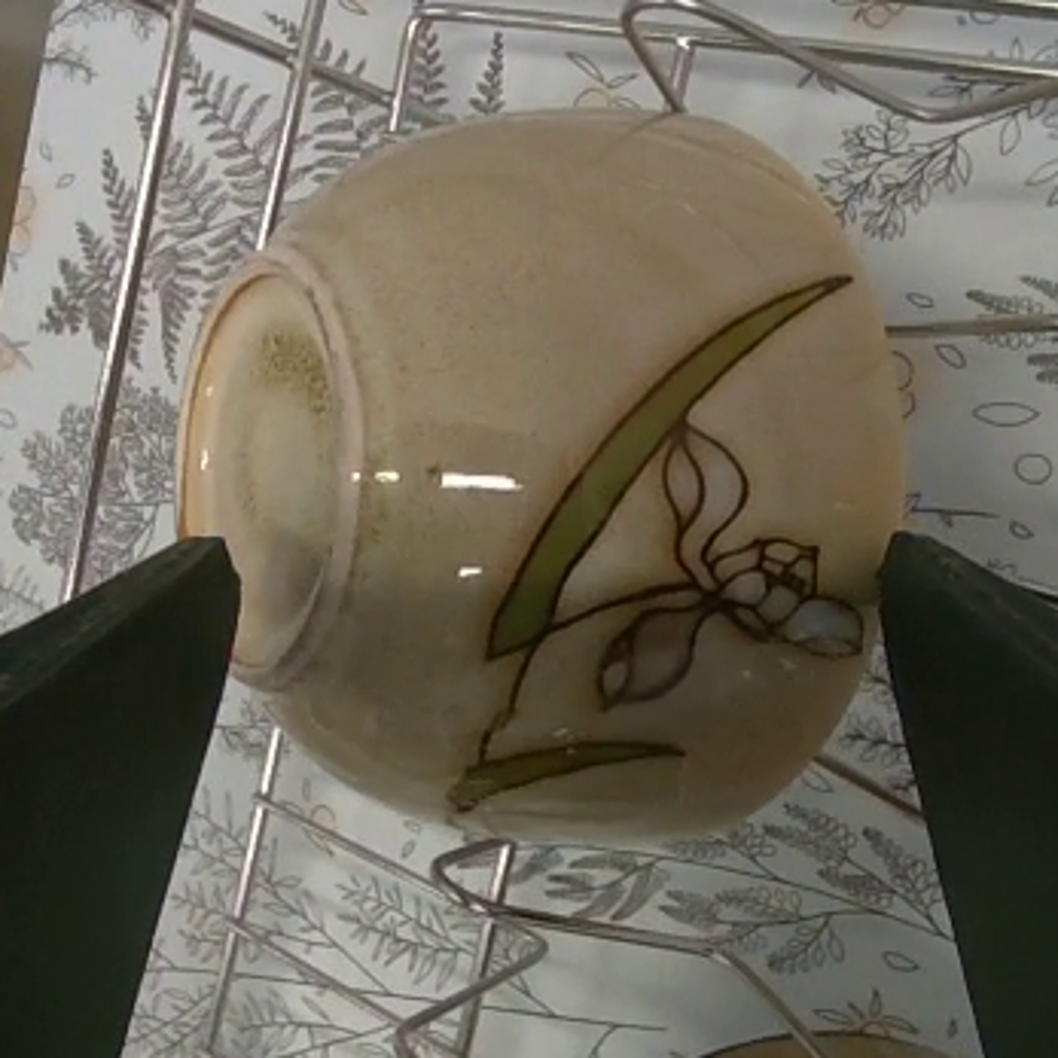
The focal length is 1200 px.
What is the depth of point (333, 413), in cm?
14.6
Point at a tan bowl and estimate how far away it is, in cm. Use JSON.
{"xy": [544, 458], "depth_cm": 13.4}
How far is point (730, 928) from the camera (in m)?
0.245
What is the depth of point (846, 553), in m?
0.146
